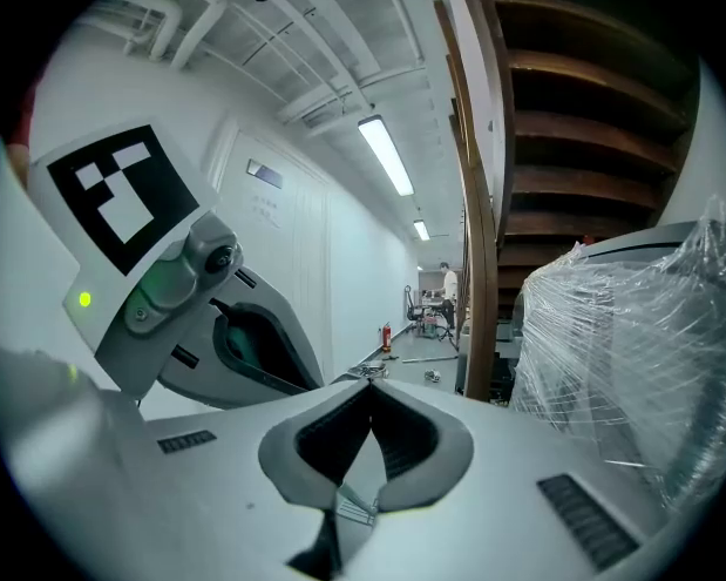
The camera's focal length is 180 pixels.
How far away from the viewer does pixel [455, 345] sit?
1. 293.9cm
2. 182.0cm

1.

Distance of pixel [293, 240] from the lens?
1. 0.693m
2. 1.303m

2.

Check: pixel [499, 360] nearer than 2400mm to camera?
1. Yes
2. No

1.

